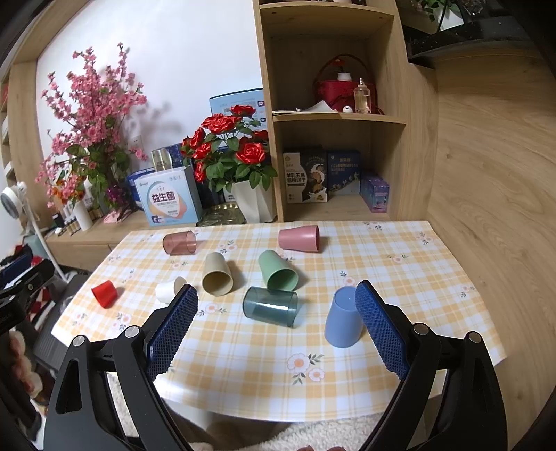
From where the picture was taken, the spot at pixel (x=358, y=224) is about 26.7 inches away.
The camera is separated from the spot at pixel (x=358, y=182) by 35.4 inches.
The spot at pixel (x=255, y=223) is at a depth of 29.4 inches.
